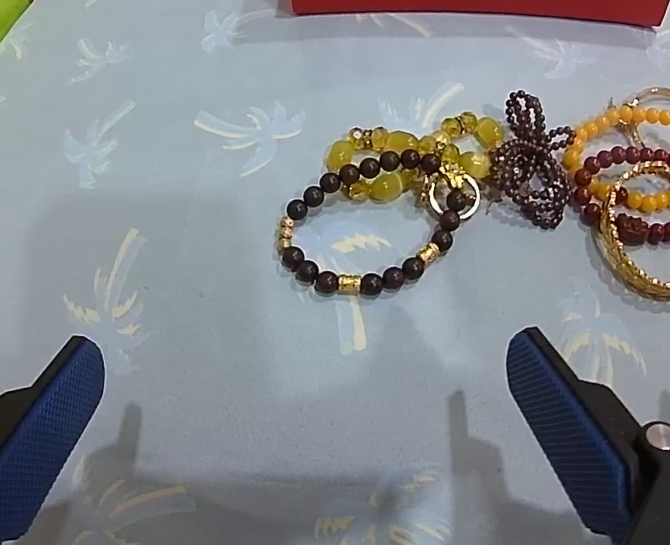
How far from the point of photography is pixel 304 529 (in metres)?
0.139

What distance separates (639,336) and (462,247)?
7.8cm

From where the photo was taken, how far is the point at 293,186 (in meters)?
0.199

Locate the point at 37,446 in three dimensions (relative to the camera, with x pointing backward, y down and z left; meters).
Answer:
(-0.078, 0.036, 0.055)

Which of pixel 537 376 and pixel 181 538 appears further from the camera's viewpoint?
pixel 181 538

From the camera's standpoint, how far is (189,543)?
13.6 cm

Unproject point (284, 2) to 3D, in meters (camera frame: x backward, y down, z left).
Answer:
(-0.264, -0.161, 0.029)

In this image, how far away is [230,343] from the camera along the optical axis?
169 millimetres

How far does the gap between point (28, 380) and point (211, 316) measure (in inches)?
3.09

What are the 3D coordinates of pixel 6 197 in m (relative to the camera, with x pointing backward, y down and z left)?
(-0.203, -0.031, 0.161)

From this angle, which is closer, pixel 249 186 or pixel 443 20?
pixel 249 186

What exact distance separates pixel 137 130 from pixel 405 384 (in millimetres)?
169

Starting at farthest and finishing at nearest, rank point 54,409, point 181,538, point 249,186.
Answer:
1. point 249,186
2. point 181,538
3. point 54,409

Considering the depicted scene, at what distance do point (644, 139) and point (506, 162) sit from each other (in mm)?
87

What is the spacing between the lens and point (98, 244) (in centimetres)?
18.9

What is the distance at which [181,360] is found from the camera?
0.166 meters

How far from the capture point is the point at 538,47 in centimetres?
23.3

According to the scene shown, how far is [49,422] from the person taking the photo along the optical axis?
8.4 cm

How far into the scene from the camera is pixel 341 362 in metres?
0.164

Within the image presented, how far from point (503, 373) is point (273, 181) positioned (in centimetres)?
11.7

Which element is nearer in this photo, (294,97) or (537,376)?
(537,376)

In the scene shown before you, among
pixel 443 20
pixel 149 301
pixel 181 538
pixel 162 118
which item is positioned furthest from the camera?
pixel 443 20

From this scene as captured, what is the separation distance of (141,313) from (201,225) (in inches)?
1.70
